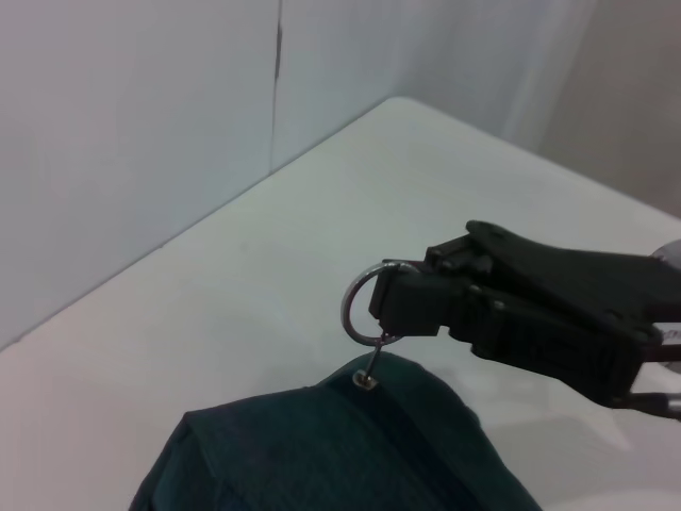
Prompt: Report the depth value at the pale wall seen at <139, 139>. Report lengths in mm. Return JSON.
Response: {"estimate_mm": 437}

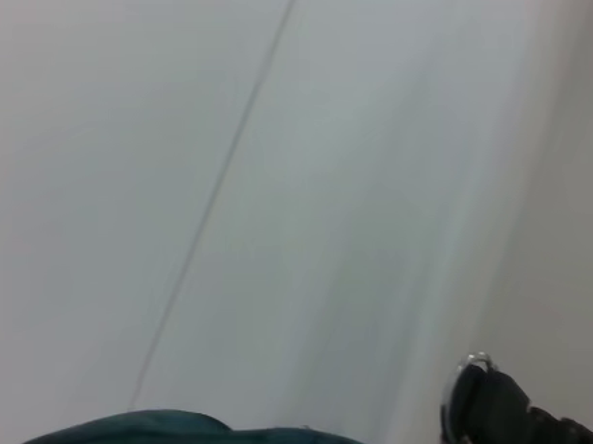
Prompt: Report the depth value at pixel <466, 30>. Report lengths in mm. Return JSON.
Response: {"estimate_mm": 1036}

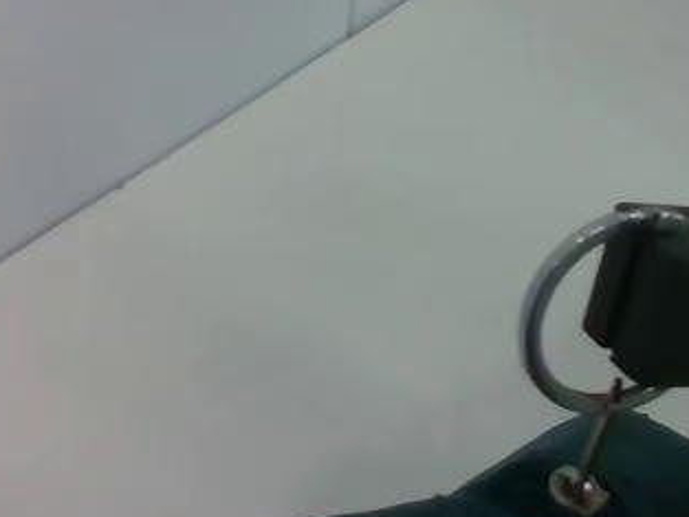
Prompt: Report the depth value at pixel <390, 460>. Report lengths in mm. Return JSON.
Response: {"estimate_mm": 433}

